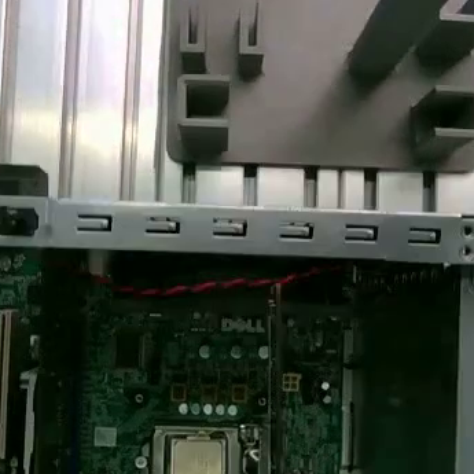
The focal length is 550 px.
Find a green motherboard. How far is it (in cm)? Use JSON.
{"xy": [150, 447], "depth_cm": 32.7}
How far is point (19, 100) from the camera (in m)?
0.346
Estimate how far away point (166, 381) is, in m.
0.334
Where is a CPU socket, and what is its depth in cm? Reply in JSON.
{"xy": [195, 460], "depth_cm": 32.8}
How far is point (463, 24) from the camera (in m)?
0.317
